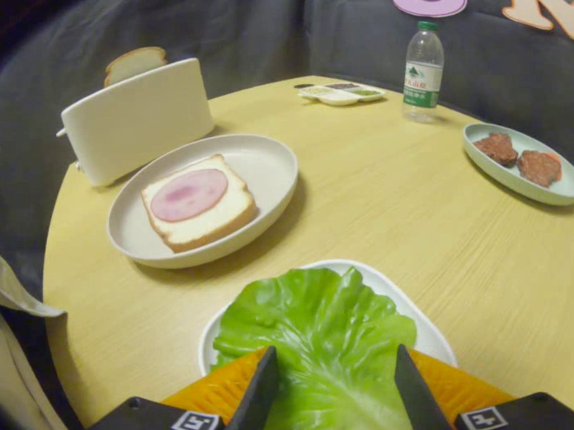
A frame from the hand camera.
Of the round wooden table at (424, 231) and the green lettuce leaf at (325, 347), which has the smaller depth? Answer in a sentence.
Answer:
The green lettuce leaf sits closer.
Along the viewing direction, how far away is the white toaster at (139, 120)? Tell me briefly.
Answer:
About 32.5 cm.
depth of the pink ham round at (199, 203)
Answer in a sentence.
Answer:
Its depth is about 24.5 cm.
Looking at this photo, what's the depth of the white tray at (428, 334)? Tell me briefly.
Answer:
14.0 cm, roughly.
